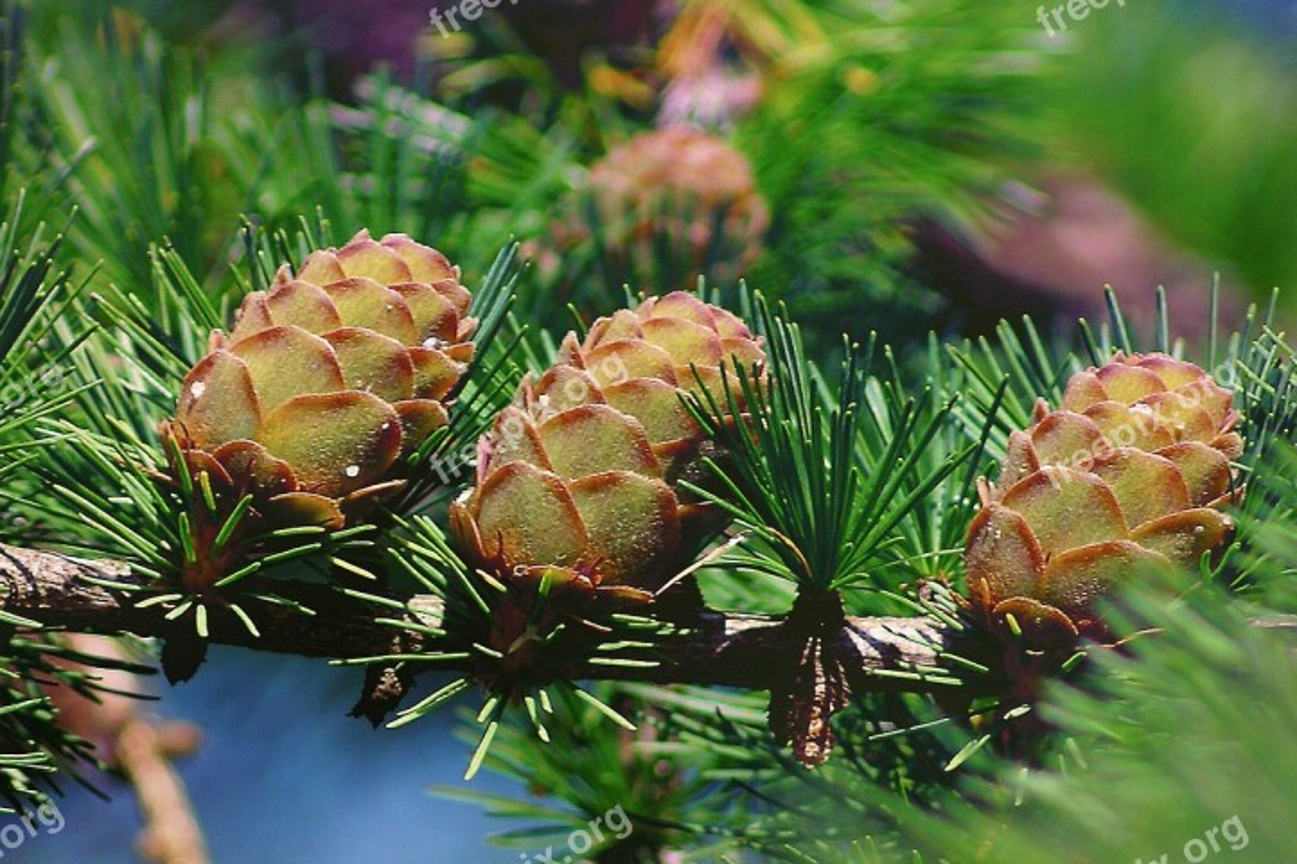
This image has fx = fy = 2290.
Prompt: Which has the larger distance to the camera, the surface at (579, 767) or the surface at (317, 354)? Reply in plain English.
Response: Ranking the surface at (579, 767) and the surface at (317, 354) by depth, the farther comes out as the surface at (579, 767).

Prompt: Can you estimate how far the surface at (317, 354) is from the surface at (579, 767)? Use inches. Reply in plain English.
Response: The estimated distance from the surface at (317, 354) to the surface at (579, 767) is 2.9 inches.

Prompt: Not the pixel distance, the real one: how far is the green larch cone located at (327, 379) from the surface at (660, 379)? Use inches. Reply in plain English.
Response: The green larch cone located at (327, 379) and the surface at (660, 379) are 1.0 inches apart.

